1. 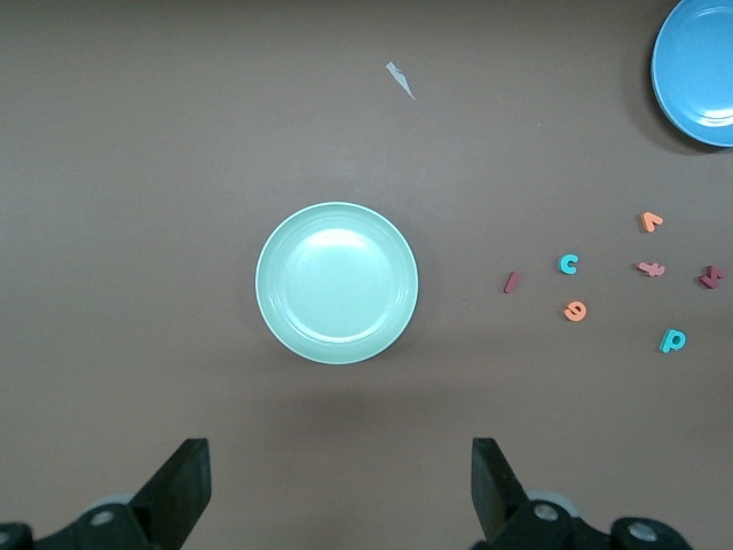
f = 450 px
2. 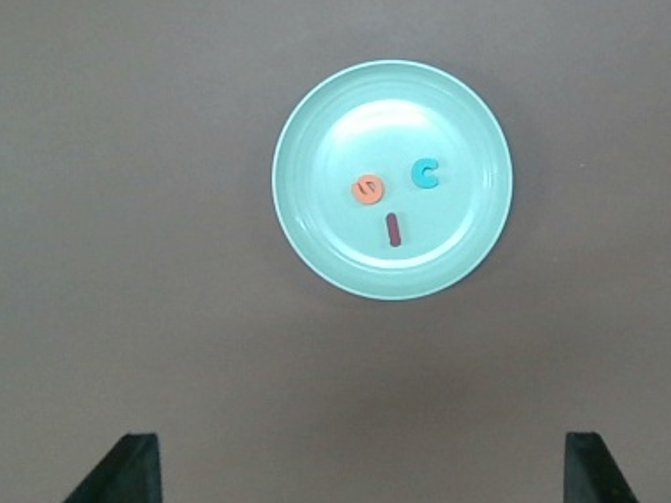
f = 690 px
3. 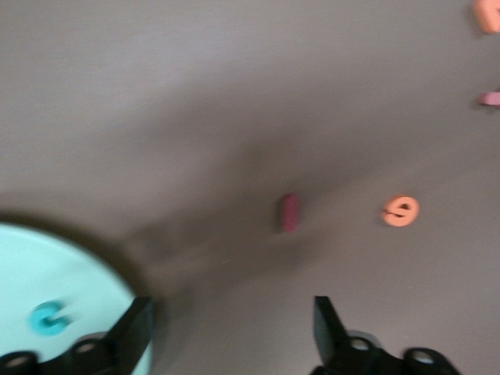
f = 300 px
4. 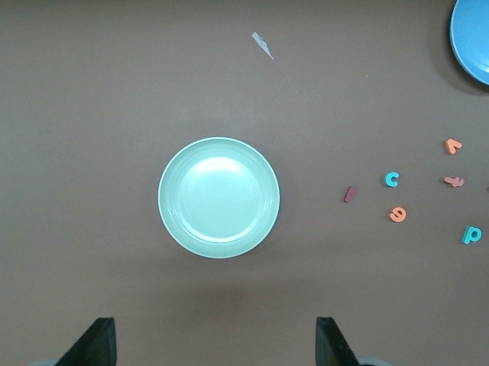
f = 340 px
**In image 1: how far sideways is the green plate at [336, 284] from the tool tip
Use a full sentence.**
The side offset from the fingertips to the green plate at [336, 284] works out to 3.3 cm left.

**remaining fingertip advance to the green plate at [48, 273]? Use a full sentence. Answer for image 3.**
Counting only the direction the gripper points, the green plate at [48, 273] is ahead of the jaw tips by 4.4 cm.

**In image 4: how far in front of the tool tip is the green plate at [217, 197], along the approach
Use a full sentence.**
The axial distance from the jaws to the green plate at [217, 197] is 40.8 cm.

